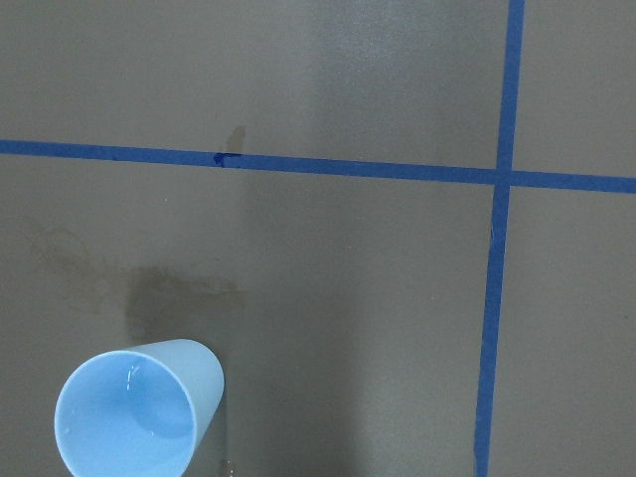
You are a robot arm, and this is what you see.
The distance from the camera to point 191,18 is 315 millimetres.
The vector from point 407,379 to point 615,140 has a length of 202 millimetres.
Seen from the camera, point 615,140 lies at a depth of 290 millimetres.
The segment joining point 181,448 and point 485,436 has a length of 193 millimetres.
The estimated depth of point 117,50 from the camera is 320 millimetres.
